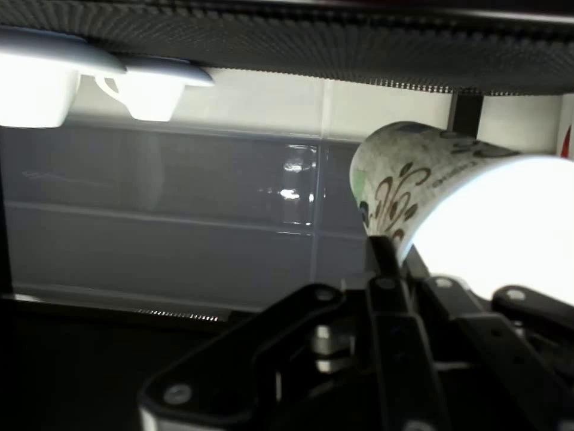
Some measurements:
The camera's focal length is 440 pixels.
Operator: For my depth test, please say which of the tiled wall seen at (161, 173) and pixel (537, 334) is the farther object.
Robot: the tiled wall seen at (161, 173)
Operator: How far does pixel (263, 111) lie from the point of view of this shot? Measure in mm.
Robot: 468 millimeters
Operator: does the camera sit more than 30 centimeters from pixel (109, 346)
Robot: yes
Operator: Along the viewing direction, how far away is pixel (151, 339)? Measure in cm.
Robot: 51 centimeters
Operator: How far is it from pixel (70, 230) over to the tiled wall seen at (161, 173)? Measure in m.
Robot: 0.14 meters
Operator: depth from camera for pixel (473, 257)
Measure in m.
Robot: 0.21 meters
